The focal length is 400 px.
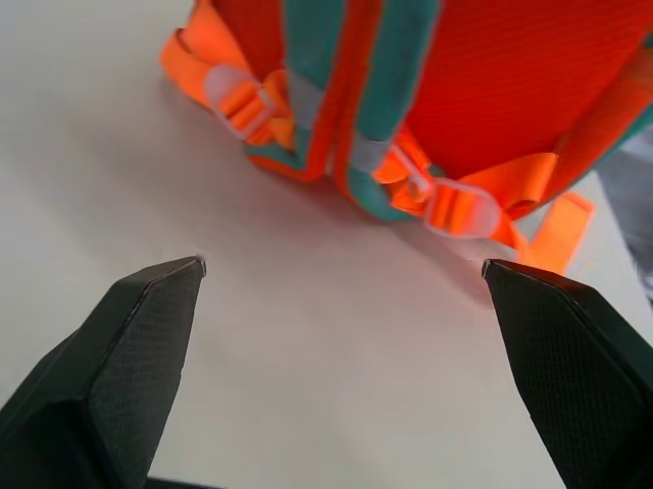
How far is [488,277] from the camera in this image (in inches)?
4.07

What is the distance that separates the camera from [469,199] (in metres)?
0.187

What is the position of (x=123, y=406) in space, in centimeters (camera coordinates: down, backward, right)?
(2.5, -6.1, -3.0)

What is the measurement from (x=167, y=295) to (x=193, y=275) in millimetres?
20

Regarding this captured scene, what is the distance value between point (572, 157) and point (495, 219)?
0.041 metres

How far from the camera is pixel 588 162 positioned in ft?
0.534

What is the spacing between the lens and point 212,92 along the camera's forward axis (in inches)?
7.84

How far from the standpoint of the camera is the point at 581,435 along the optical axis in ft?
0.212

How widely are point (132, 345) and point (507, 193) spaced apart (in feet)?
0.566

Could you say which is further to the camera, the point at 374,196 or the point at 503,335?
the point at 374,196

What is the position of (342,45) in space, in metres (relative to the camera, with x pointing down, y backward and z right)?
(-0.060, -0.121, 0.006)

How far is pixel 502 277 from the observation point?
0.310ft

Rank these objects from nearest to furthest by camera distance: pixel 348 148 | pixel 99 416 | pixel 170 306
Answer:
pixel 99 416, pixel 170 306, pixel 348 148

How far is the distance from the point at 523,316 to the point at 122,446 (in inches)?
3.03

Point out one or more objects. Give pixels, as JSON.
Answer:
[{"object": "backpack", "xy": [407, 92]}]

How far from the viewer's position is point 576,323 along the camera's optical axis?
0.218 feet

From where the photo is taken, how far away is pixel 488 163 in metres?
0.190

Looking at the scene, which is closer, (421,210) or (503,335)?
(503,335)
